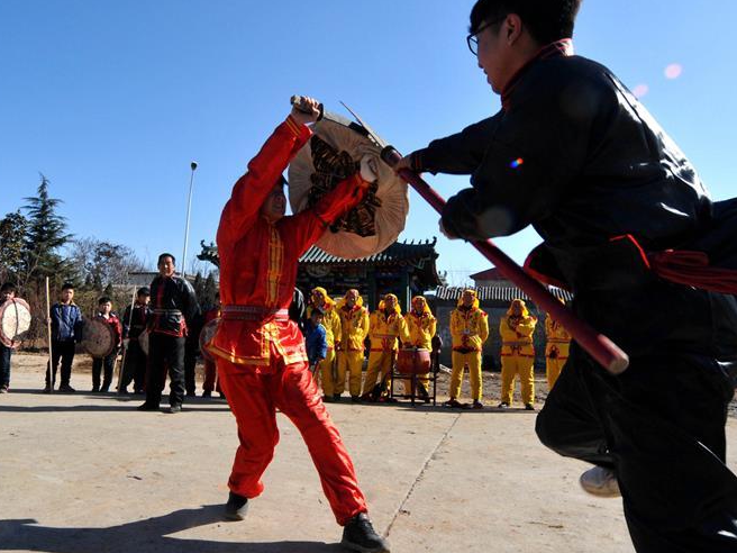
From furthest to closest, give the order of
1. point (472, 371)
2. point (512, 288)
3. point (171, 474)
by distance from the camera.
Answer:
point (512, 288) > point (472, 371) > point (171, 474)

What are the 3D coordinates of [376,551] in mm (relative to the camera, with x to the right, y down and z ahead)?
(32, 1153, 2441)

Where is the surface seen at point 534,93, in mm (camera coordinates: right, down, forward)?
(419, -464, 1516)

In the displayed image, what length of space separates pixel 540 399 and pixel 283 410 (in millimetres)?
10906

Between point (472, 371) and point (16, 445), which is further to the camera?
point (472, 371)

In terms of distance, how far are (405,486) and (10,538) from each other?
2.21 meters

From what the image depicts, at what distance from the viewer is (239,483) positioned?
113 inches

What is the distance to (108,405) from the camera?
739 cm

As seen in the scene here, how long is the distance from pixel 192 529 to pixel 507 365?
8.85m

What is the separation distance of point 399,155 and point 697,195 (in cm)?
114

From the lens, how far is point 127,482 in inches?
132

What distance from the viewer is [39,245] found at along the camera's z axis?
107 ft

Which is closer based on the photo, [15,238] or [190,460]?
[190,460]

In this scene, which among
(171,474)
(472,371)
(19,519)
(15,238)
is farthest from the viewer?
(15,238)

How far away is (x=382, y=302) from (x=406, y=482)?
7.86 m

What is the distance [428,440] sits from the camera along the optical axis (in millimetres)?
5722

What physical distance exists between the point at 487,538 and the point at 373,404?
7.60 metres

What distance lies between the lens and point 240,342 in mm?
2843

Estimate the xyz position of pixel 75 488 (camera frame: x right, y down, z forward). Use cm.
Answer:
(-166, 120, 318)

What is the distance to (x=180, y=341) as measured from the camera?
744cm

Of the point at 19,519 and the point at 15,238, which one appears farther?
the point at 15,238

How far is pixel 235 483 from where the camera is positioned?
289cm

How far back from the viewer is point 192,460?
13.3ft
